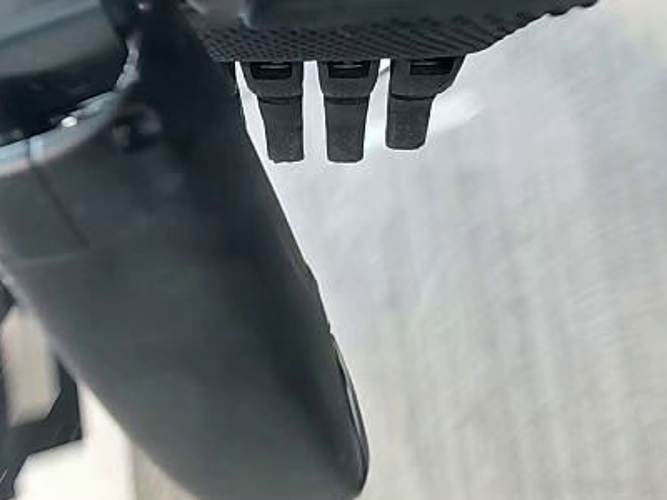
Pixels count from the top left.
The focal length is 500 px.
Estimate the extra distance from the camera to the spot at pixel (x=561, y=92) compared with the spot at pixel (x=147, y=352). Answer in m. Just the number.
0.590

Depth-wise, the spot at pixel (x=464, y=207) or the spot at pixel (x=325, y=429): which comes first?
spot at pixel (x=325, y=429)

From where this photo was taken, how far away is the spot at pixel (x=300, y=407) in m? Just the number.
0.072

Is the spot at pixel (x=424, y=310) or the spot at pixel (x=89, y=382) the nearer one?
spot at pixel (x=89, y=382)

